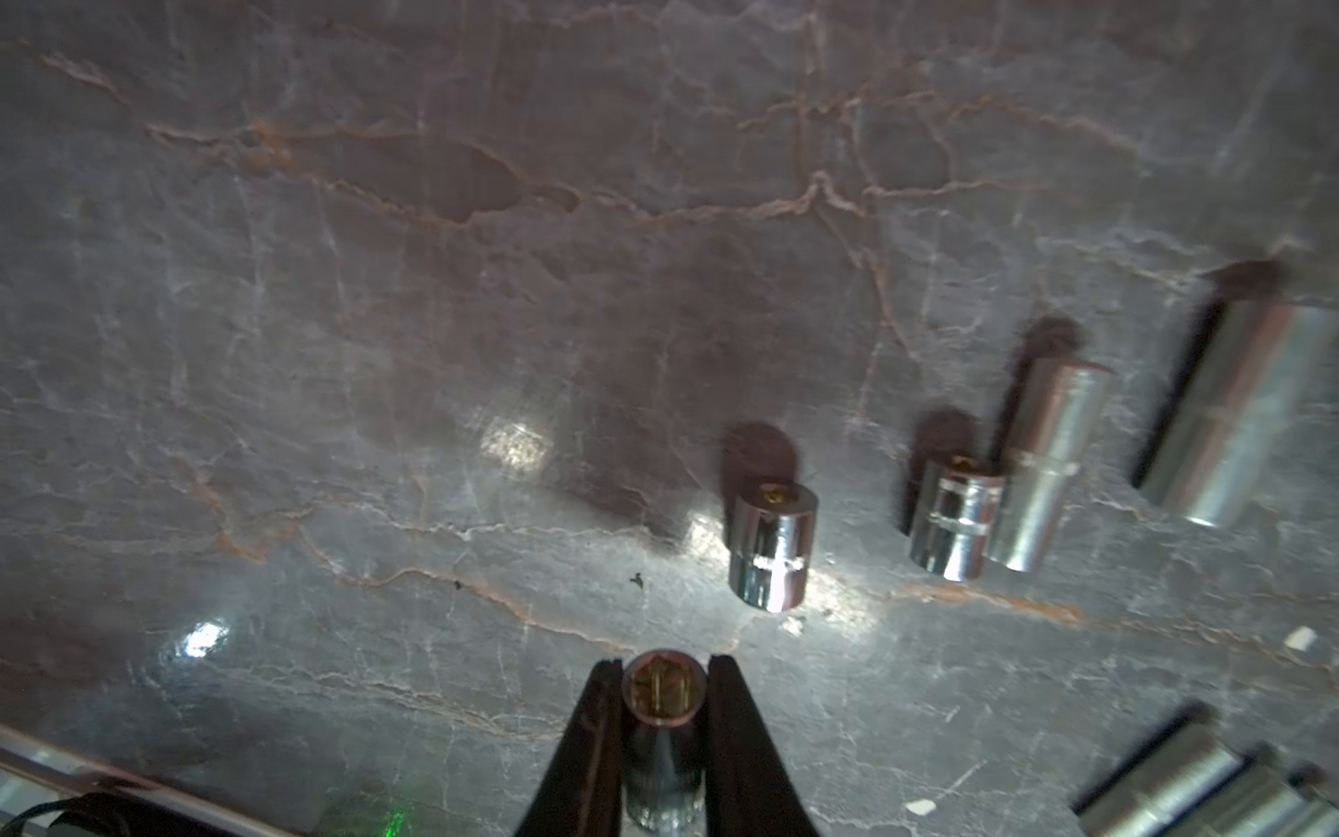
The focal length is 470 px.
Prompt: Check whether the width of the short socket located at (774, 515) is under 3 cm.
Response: yes

